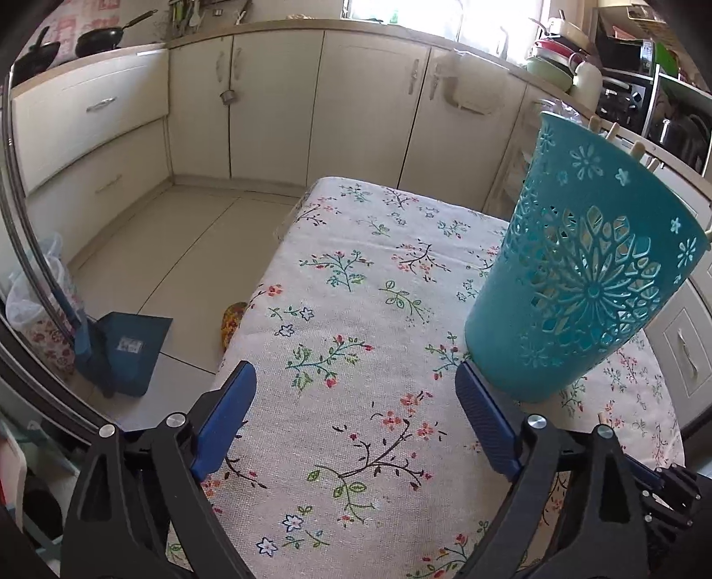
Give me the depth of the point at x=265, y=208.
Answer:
1044 millimeters
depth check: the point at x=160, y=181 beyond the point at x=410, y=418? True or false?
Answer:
true
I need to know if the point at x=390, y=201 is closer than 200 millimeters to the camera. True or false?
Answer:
false
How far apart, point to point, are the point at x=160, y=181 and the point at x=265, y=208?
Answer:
610 millimeters
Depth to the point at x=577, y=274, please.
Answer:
90 millimeters
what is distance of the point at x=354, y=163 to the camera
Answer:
976 millimeters
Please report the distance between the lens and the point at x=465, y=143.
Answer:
835 millimeters
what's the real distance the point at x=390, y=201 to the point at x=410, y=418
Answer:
238 millimeters
